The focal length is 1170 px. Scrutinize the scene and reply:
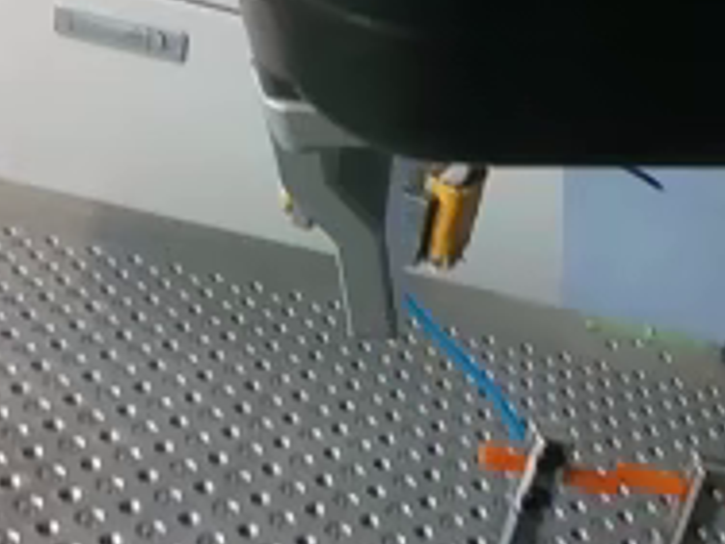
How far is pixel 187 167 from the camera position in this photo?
1112 mm

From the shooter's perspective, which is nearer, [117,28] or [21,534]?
[21,534]

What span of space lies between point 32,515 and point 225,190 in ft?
2.394

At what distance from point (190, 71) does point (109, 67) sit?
72mm

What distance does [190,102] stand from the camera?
1.093 meters

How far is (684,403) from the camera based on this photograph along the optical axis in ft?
1.870

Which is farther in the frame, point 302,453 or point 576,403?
point 576,403

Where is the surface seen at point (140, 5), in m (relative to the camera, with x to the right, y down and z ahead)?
(-0.194, -0.236, 1.073)

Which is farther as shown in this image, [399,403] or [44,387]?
[399,403]

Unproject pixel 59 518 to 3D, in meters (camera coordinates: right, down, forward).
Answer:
(-0.097, 0.080, 0.402)

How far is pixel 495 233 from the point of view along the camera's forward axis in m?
1.056

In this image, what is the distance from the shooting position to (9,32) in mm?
1096

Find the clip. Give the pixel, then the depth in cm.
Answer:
[541,461], 16.7 cm

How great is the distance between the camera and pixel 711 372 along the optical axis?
0.610m

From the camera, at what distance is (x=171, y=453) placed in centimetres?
44.8

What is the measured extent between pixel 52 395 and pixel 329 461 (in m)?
0.108

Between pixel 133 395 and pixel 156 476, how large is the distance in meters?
0.055

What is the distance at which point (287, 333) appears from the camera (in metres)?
0.556
